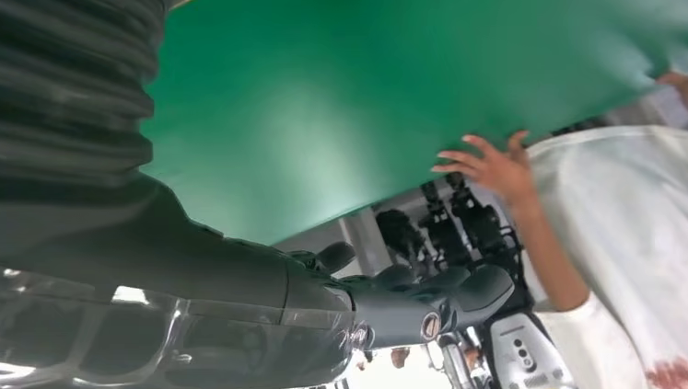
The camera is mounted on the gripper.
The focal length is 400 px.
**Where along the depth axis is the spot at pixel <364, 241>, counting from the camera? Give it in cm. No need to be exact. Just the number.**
289

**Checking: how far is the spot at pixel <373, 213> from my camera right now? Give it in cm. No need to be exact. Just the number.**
292

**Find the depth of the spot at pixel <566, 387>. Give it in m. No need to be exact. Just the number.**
1.63

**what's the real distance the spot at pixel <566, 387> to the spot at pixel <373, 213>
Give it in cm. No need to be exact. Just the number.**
160

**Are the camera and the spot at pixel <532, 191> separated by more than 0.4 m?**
Yep

